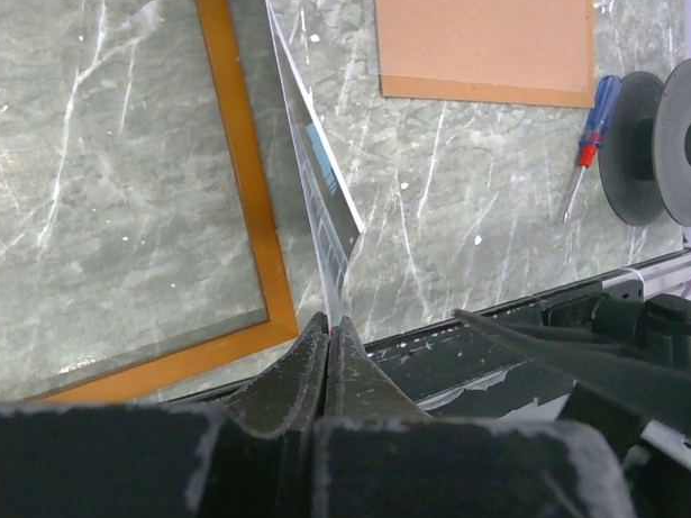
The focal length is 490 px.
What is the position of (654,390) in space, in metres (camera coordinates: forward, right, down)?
(0.182, 0.119, 0.050)

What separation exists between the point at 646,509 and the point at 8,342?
34.8cm

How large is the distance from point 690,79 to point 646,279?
25.9 cm

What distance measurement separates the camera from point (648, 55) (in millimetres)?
622

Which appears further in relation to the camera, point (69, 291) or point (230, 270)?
point (230, 270)

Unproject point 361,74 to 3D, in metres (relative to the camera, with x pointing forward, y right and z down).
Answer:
(0.404, 0.013, -0.153)

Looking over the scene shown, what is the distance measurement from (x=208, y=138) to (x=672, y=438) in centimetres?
32.1

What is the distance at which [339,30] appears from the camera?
39.1 cm

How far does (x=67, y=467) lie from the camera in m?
0.032

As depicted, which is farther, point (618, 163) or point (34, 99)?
point (618, 163)

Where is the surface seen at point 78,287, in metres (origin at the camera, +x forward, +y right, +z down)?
(0.310, -0.170, 0.018)

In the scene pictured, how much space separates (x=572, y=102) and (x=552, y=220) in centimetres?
13.7

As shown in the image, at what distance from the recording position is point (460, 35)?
450 millimetres

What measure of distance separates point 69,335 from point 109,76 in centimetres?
16.6

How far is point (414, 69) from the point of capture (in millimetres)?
425

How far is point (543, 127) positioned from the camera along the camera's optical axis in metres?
0.525

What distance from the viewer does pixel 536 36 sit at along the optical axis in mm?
508

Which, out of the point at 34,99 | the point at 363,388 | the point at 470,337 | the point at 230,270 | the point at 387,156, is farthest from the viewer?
the point at 470,337

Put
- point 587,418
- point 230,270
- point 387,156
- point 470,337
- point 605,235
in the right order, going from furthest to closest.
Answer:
point 605,235, point 470,337, point 387,156, point 230,270, point 587,418

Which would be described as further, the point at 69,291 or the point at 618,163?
the point at 618,163

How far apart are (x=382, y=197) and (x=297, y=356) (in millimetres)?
332

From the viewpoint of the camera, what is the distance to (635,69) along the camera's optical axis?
0.609 meters

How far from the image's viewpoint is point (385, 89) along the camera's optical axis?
41.3 centimetres
